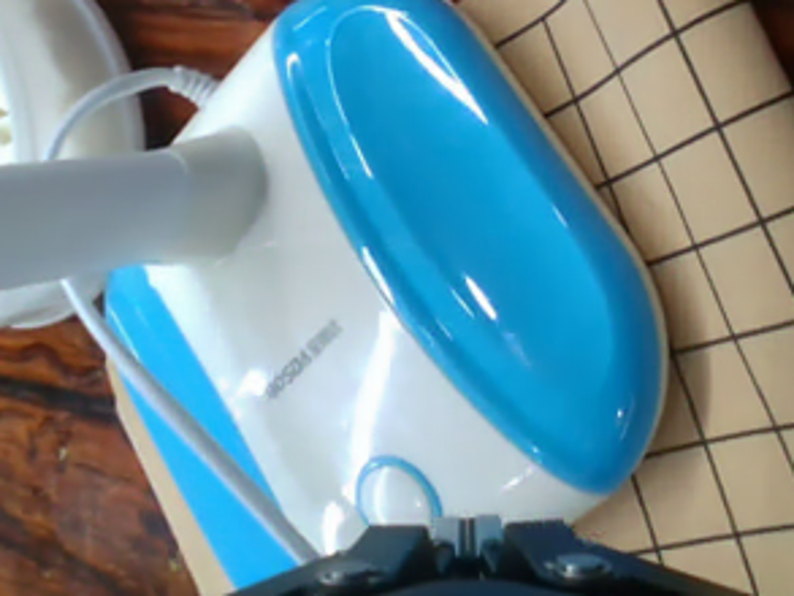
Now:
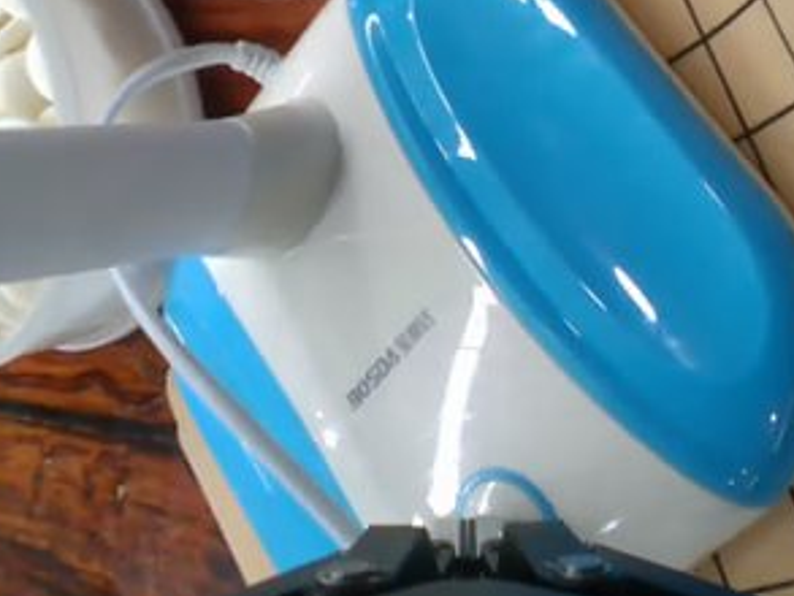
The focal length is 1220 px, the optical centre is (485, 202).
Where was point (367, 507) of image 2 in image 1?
[281, 485]
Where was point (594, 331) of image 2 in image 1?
[472, 347]
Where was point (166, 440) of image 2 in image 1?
[105, 409]
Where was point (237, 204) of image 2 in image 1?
[171, 224]
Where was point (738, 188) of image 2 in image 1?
[594, 232]
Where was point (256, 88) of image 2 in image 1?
[191, 107]
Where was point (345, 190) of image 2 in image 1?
[268, 208]
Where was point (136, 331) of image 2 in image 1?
[78, 318]
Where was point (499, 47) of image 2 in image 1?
[401, 99]
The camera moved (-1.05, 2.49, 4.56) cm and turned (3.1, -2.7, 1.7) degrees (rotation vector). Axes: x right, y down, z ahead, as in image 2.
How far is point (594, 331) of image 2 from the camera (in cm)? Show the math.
Same point in image 1: (472, 347)
Lens distortion: small
Corrected for the turn = (472, 347) rotated by (-3.1, 2.7, -1.7) degrees = (535, 414)
Parallax in y = 414 - 331 = 83 px
Pixels from centre = 414 - 202 = 212 px
Depth = (focal length · move down - pixels from centre · move ahead) / parallax = (1220 · 2.49 - 212 · 4.56) / 83 = (3037.8 - 966.72) / 83 = 2071.08 / 83 = 25.0 cm
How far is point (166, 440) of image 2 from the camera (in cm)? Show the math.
Same point in image 1: (105, 409)
Lens distortion: small
Corrected for the turn = (105, 409) rotated by (-3.1, 2.7, -1.7) degrees = (171, 485)
Parallax in y = 485 - 440 = 45 px
Pixels from centre = 485 - 202 = 283 px
Depth = (focal length · move down - pixels from centre · move ahead) / parallax = (1220 · 2.49 - 283 · 4.56) / 45 = (3037.8 - 1290.48) / 45 = 1747.32 / 45 = 38.8 cm
